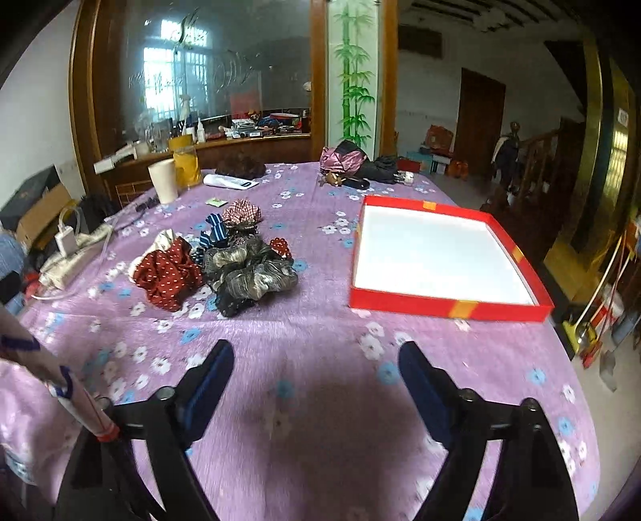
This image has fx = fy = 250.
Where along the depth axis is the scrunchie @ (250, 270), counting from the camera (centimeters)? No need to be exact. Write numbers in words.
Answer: Twenty-three centimetres
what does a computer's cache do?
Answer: It keeps recently or often used data in fast storage so it can be reached more quickly.
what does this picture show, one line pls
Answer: A gripper facing a purple flowered tablecloth with a heap of hair scrunchies on the left and an empty red-rimmed box on the right.
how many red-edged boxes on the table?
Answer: Just one
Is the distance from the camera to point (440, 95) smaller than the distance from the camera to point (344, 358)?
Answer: No
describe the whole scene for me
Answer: A table with a purple floral cloth holds a pile of scrunchies and a shallow red-edged box with a white inside. Behind it is a wood-framed mirror with a cluttered ledge, and a room with a wooden door is visible at the back right. Two dark gripper jaws reach in from the bottom.
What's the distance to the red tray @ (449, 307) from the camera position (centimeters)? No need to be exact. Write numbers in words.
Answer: Twenty-two centimetres
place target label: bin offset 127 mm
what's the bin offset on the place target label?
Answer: 127 mm
